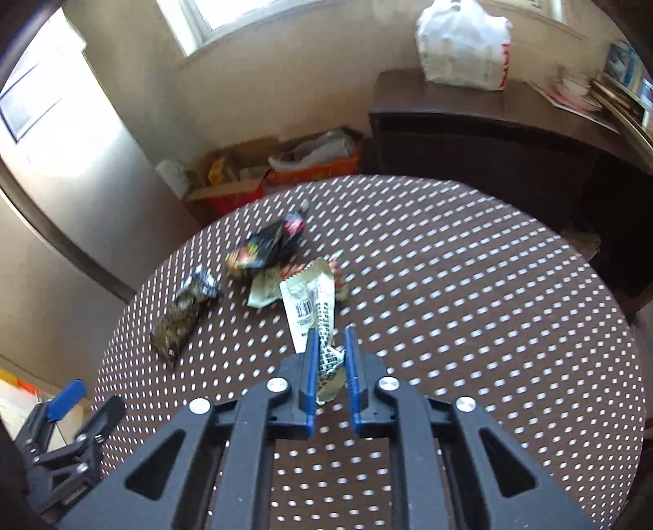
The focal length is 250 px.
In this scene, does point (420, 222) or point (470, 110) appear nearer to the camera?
point (420, 222)

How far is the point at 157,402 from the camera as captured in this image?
158 millimetres

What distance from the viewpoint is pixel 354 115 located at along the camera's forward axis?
2.769ft

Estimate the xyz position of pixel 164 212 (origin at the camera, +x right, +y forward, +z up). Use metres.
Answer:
(-0.682, 0.857, 0.250)

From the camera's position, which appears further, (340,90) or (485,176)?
(340,90)

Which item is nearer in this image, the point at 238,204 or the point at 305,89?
the point at 305,89

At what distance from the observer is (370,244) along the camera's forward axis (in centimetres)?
18.7

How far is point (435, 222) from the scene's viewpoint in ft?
0.598

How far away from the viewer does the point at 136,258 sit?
744 mm

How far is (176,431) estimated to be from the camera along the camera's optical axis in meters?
0.049

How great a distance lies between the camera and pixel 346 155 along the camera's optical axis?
0.777 meters

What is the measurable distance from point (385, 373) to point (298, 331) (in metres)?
0.069

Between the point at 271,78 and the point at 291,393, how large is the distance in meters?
1.072

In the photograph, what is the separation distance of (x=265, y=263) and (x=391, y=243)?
94mm

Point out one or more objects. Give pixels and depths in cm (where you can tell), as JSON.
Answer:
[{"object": "white plastic bag", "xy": [465, 45]}, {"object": "dark wrapper", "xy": [184, 318], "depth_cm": 18.3}, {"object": "dark cabinet", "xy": [489, 135], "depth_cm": 39.4}, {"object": "white barcode wrapper", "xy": [306, 306], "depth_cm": 14.4}]

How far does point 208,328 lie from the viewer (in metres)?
0.185

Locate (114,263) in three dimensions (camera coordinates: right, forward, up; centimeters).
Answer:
(-75.8, 64.8, 3.3)

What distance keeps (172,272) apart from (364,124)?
3.017 feet
